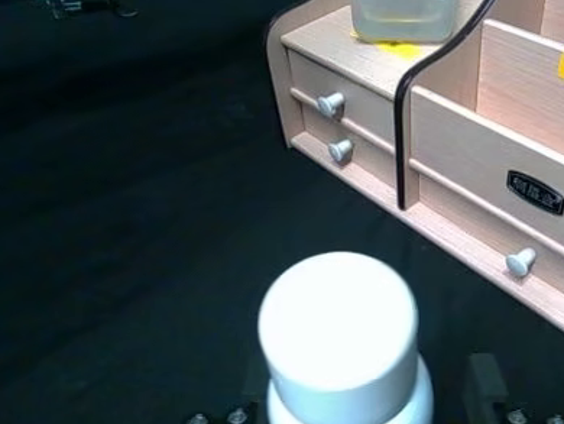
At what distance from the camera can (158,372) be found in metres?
0.295

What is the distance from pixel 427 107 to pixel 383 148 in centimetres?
5.2

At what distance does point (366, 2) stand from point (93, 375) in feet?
0.801

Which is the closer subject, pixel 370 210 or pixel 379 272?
pixel 379 272

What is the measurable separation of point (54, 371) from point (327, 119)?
211 millimetres

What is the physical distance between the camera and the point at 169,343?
30.5 centimetres

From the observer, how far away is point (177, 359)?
29.8cm

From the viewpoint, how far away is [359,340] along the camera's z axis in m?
0.122

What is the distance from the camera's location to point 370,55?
0.322 meters

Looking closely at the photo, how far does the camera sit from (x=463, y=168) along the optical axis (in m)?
0.279

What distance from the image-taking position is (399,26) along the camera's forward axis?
31.5cm

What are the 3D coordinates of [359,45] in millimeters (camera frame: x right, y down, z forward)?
(46, -99, 332)

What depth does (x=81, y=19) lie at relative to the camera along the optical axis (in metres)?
0.623

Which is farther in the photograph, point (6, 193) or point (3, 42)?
point (3, 42)

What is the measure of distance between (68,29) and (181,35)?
13.2cm

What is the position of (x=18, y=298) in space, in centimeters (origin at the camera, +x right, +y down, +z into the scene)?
(-15.1, 5.0, 34.7)

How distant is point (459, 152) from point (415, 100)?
0.034 m

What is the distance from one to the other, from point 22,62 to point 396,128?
1.385 ft

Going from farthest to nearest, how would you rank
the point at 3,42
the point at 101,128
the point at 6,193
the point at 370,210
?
the point at 3,42 > the point at 101,128 > the point at 6,193 > the point at 370,210

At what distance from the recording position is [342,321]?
125 mm

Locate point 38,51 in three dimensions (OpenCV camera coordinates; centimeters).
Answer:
(-23.8, -15.9, 58.2)

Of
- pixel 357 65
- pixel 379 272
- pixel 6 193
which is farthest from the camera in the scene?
pixel 6 193

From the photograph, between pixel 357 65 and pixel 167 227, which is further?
pixel 167 227
